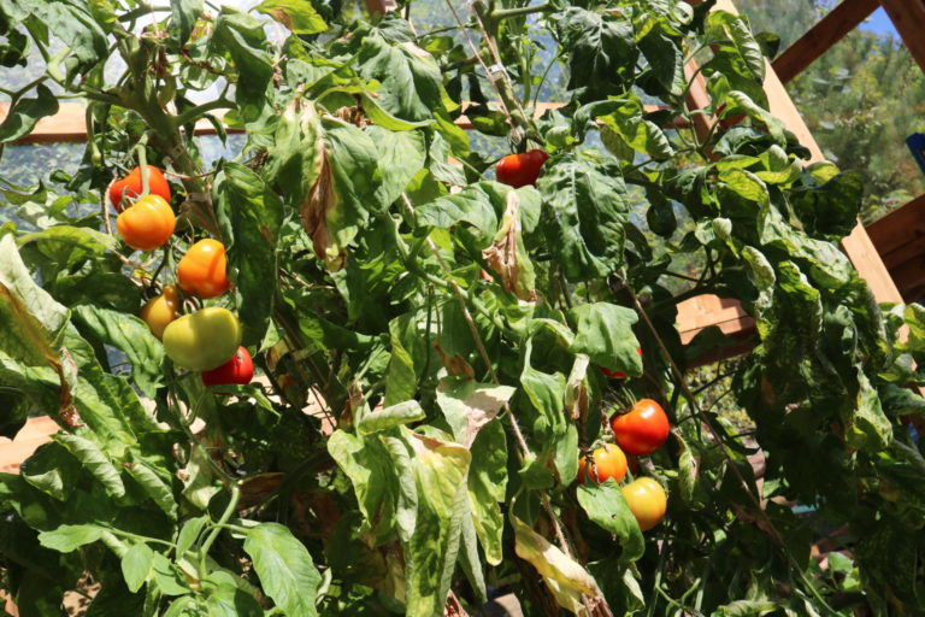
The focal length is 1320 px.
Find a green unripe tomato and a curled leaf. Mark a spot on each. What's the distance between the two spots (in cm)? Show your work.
Green unripe tomato: at (202, 339), depth: about 112.4 cm
Curled leaf: at (512, 254), depth: about 113.9 cm
Gap in the image plane: about 27.3 cm
Depth gap = 113.9 - 112.4 = 1.5 cm
Total distance = sqrt(gap in the image plane^2 + depth gap^2) = sqrt(27.3^2 + 1.5^2) = 27.3 cm
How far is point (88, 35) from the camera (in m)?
1.057
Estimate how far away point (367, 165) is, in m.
1.047
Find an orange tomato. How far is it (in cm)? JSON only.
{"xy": [136, 187], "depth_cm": 123.6}
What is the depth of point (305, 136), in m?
1.038
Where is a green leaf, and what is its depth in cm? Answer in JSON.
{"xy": [249, 245], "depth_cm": 108.4}
